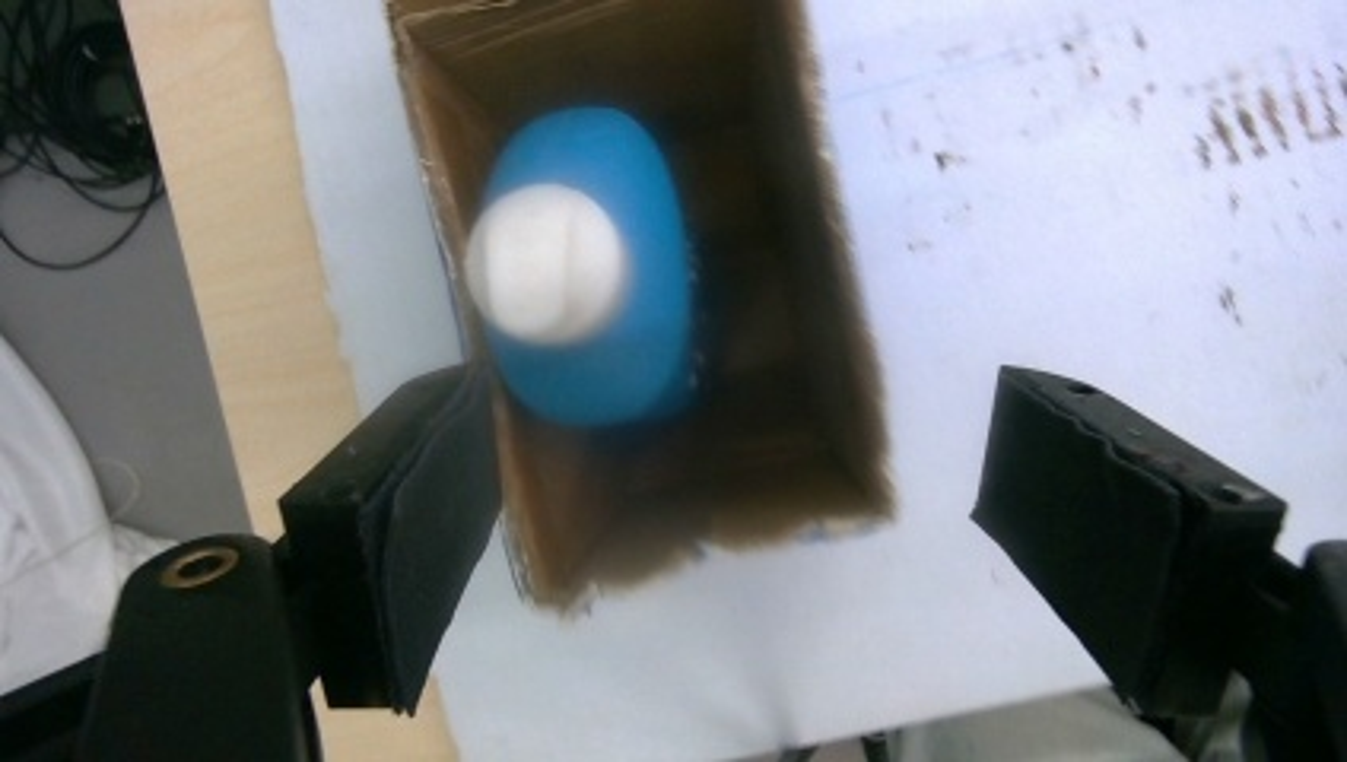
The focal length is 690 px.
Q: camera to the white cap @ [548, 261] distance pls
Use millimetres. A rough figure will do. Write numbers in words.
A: one hundred thirty-three millimetres
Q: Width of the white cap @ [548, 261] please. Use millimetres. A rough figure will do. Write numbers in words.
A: thirty-two millimetres
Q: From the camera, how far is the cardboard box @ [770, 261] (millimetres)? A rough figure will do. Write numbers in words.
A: three hundred twenty-four millimetres
